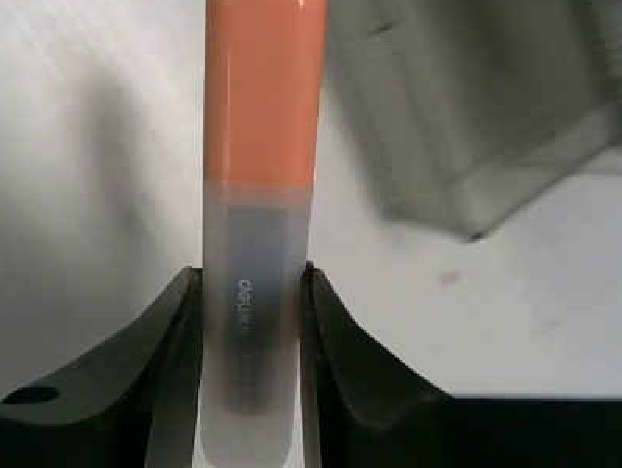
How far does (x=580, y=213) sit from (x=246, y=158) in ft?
0.893

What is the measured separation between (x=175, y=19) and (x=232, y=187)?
136 mm

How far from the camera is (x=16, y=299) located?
22.0 centimetres

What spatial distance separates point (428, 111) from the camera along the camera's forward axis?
0.275m

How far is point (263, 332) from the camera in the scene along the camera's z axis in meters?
0.134

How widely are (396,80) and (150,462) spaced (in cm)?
22.4

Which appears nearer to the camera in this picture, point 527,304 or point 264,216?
point 264,216

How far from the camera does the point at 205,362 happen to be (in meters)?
0.138

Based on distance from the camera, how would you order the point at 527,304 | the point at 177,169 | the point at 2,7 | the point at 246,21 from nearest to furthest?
the point at 246,21
the point at 2,7
the point at 177,169
the point at 527,304

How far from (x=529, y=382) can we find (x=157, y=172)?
0.760 ft

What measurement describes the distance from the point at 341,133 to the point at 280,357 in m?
0.153

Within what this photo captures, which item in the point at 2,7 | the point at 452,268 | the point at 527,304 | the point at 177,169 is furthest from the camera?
the point at 527,304

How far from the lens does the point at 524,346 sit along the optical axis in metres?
0.336

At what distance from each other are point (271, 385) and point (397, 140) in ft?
0.541

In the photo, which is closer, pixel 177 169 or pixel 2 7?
pixel 2 7

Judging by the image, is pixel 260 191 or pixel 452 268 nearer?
pixel 260 191

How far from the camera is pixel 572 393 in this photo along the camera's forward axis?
358 mm

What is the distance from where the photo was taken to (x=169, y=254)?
243 mm

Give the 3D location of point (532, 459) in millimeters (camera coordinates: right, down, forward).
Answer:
(12, 12, 33)

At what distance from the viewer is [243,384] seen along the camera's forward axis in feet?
0.448

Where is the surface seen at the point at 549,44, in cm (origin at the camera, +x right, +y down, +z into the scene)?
(9.6, -7.7, 25.0)

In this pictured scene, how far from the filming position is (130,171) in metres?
0.232

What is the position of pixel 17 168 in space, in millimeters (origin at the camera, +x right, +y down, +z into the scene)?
(-106, -24, 214)
